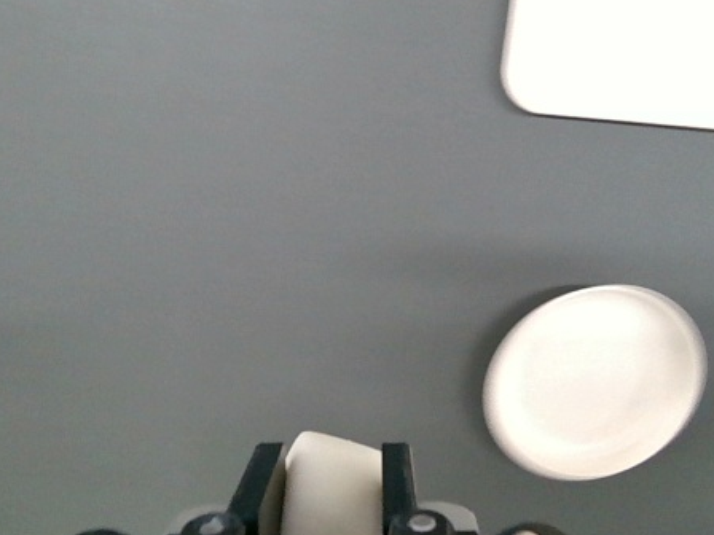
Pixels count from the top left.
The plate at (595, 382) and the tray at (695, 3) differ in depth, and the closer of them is the tray.
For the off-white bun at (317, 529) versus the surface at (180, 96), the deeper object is the surface at (180, 96).
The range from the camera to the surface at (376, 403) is 58.8 centimetres.
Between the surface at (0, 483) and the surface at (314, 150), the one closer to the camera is the surface at (314, 150).
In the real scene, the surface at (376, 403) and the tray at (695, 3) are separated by 43.7 centimetres, point to point.
